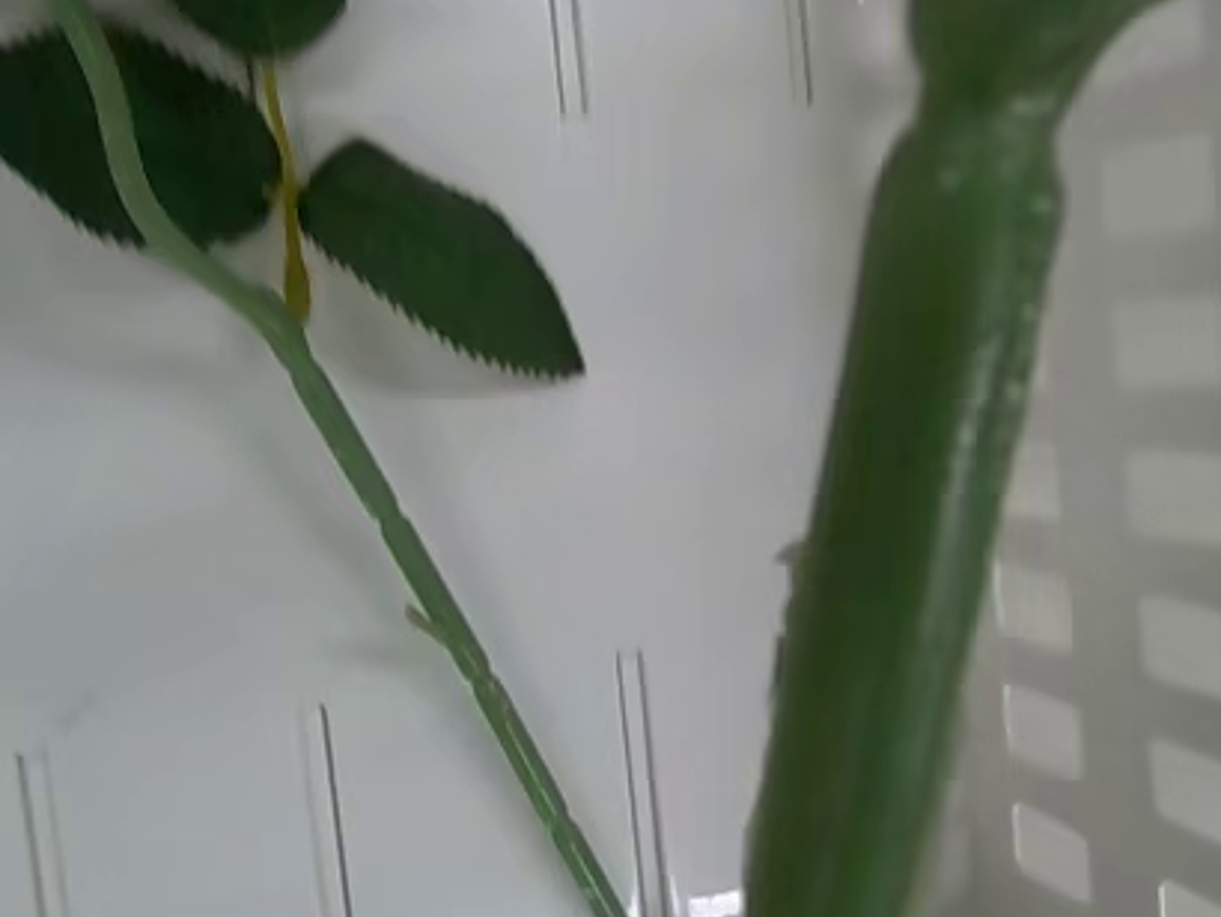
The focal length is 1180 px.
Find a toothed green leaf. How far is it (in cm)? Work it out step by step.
Pixel: (463, 269)
Opposite edges: (322, 171), (579, 354)
Apparent size = √((579 − 322)² + (354 − 171)²) = 315 px
Real size ≈ 5.5 cm
Depth = focal length × real size ÷ apparent size = 1180 × 5.5 ÷ 315 = 20.6 cm
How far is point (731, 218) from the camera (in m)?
0.230
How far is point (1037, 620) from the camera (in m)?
0.216
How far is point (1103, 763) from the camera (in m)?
0.207
